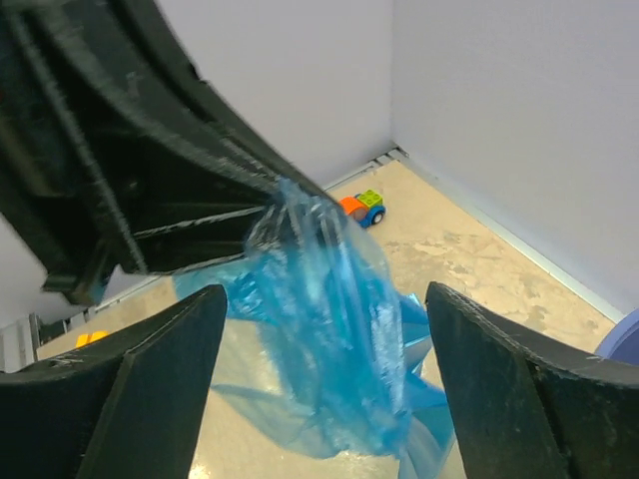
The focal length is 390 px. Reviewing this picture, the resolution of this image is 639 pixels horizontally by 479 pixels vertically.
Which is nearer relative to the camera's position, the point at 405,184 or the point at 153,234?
the point at 153,234

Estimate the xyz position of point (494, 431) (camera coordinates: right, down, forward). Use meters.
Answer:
(0.037, 0.041, 0.086)

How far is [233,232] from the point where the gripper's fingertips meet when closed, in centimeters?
4.2

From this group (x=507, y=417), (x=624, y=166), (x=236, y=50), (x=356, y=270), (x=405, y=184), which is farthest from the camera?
(x=405, y=184)

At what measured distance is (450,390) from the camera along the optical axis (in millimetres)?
117

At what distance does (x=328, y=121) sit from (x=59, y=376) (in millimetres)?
708

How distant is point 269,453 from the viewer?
0.466 meters

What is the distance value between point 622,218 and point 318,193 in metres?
0.496

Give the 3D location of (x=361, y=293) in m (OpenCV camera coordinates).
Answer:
(0.013, 0.019, 0.152)

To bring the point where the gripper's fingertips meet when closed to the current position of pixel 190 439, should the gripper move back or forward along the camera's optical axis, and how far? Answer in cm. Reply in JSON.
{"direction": "back", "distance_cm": 4.1}

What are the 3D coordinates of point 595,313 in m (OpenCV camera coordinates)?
(0.366, 0.093, 0.530)

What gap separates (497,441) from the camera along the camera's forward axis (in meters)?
0.084

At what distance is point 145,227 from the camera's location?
0.454 ft

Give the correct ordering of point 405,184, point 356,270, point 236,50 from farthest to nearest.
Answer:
point 405,184 → point 236,50 → point 356,270

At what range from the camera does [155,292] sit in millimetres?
644

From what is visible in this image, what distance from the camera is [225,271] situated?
0.523ft

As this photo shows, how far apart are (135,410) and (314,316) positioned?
8.0 centimetres

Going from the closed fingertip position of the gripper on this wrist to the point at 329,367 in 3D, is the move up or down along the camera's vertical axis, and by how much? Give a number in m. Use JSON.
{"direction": "down", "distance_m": 0.029}

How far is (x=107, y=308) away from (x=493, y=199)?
668 mm

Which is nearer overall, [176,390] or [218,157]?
[176,390]

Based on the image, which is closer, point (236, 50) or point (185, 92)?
point (185, 92)

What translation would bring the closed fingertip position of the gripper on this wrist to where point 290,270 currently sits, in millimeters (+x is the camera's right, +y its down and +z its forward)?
(-13, -8, 0)

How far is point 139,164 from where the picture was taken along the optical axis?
12.8cm

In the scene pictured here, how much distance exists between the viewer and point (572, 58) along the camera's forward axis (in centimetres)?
44.7

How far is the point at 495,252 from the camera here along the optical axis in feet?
2.016

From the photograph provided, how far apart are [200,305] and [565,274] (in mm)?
603

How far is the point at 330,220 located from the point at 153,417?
91 millimetres
